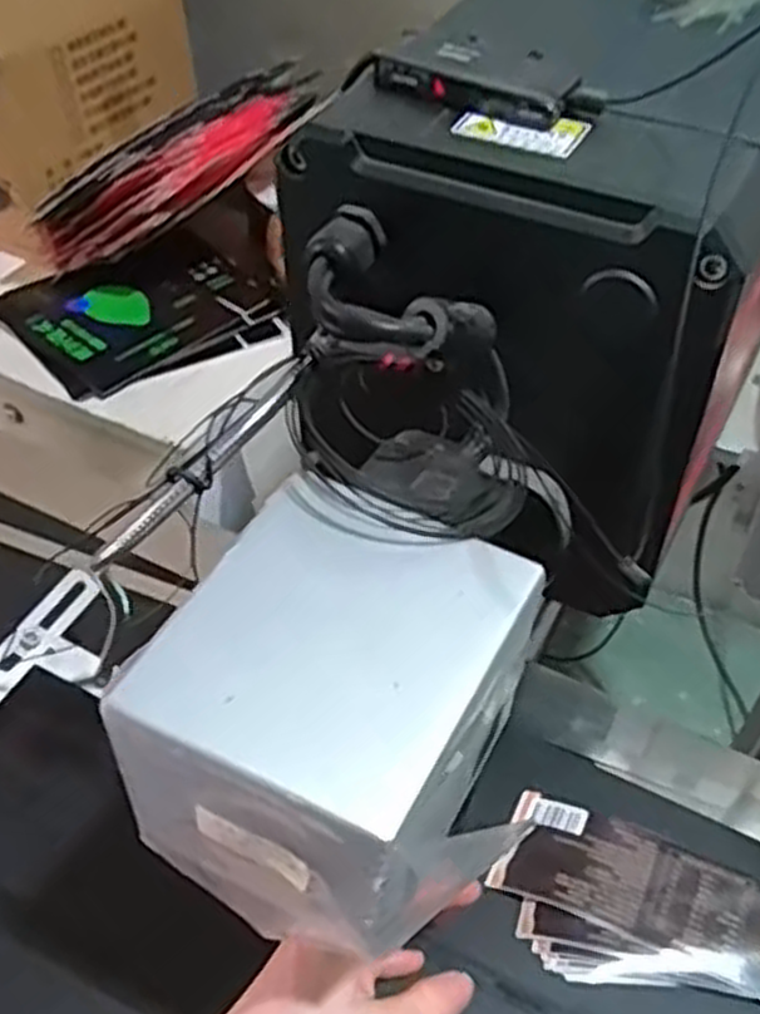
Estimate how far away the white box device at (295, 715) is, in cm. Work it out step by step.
Opposite edges: (307, 476), (311, 942)
Actual size ≈ 15.6 cm
Apparent size = √((311 − 307)² + (942 − 476)²) = 466 px
Focal length ≈ 970 px
Distance = focal length × actual size / apparent size = 970 × 15.6 / 466 = 32.5 cm
